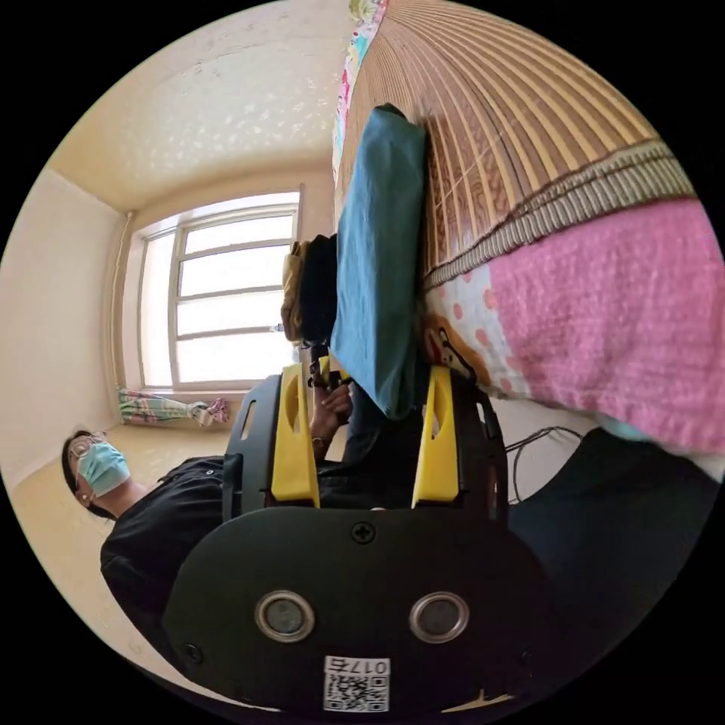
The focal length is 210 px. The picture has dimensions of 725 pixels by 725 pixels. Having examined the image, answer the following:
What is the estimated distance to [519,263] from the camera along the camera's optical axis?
0.209 feet

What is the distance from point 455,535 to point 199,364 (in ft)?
8.265

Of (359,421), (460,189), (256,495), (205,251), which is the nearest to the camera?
(256,495)

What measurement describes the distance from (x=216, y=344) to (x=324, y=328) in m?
1.826

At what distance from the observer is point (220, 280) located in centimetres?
178.1

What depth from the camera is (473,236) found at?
85mm

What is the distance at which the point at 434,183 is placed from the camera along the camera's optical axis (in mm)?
113

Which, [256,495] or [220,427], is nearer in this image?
[256,495]

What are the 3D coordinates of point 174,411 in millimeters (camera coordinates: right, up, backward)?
(-1871, -402, -1572)

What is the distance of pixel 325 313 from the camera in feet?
2.127

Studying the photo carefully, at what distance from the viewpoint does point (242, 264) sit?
178.6 centimetres

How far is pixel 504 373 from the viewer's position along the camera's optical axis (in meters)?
0.107

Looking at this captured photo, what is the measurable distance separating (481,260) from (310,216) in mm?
2062

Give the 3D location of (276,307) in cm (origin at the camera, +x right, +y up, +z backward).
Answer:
(-84.2, 59.3, -187.8)

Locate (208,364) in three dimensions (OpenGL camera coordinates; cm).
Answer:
(-162.0, 6.0, -186.1)

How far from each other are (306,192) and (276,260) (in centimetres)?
72.5

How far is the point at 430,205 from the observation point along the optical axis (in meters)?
0.123

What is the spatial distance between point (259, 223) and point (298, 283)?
1.909 metres

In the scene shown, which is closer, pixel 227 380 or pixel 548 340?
pixel 548 340

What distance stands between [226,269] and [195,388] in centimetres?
127.9

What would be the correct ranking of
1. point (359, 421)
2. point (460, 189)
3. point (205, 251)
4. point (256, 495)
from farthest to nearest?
point (205, 251)
point (359, 421)
point (460, 189)
point (256, 495)

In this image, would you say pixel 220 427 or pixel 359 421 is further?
pixel 220 427

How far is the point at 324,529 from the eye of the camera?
4.4 cm
